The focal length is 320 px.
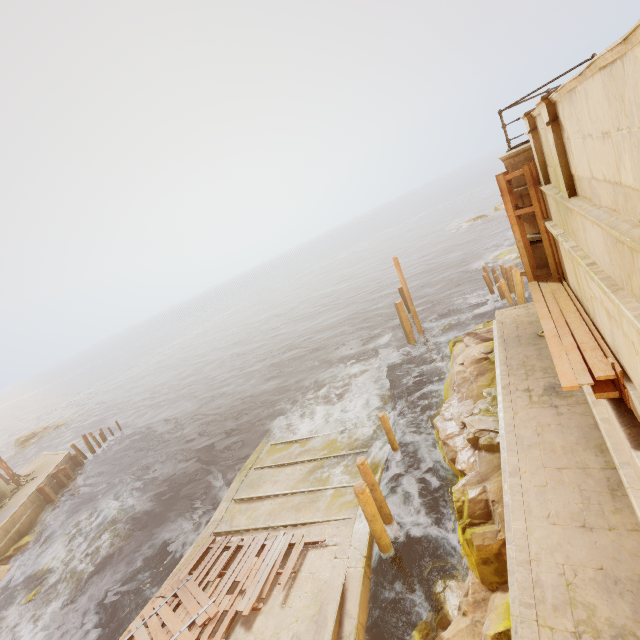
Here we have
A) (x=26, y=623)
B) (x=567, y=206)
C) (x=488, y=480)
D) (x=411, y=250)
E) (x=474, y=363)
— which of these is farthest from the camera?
(x=411, y=250)

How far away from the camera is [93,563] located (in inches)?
561

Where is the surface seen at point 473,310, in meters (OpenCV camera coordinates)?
(10.55, -0.65, 22.00)

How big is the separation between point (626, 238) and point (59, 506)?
99.8ft

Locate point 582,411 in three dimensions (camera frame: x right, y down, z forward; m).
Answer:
(5.27, 1.84, 6.42)

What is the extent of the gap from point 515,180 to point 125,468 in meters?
28.8

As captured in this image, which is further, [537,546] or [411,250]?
[411,250]

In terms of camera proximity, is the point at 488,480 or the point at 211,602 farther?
the point at 211,602

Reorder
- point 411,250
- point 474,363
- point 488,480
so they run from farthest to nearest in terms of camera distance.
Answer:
1. point 411,250
2. point 474,363
3. point 488,480

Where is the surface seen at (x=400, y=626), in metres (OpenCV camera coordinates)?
(1.91, 7.27, 7.59)

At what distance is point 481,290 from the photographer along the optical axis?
24.6 metres

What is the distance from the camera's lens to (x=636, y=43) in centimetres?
213

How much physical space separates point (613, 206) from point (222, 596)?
464 inches

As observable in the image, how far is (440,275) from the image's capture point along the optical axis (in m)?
33.0

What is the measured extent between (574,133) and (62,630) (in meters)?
20.3

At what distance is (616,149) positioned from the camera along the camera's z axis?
9.78 feet

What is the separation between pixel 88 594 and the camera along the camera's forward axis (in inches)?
508

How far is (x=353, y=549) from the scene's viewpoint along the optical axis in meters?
8.70

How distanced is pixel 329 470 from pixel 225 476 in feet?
24.6

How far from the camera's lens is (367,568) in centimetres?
825

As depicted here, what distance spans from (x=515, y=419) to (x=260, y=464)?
37.8ft

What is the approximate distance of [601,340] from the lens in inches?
207

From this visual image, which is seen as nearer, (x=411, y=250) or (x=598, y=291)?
(x=598, y=291)
